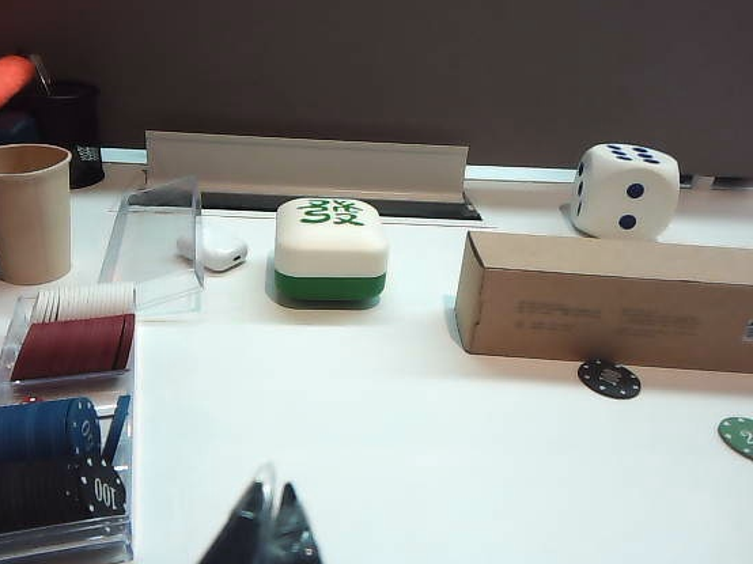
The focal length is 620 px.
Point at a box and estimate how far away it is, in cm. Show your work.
Pixel: (646, 303)
Edges: (602, 358), (610, 241)
Span in the image = √((610 − 602)² + (358 − 241)²) = 117 px
Real span ≈ 8.3 cm
Depth = focal length × real span / span in the image = 620 × 8.3 / 117 = 44.0 cm
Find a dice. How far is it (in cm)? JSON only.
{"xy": [627, 184], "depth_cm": 59.1}
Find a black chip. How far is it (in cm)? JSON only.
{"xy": [612, 381], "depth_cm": 40.5}
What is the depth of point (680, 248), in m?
0.447
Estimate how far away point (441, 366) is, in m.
0.413
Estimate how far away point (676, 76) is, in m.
0.711
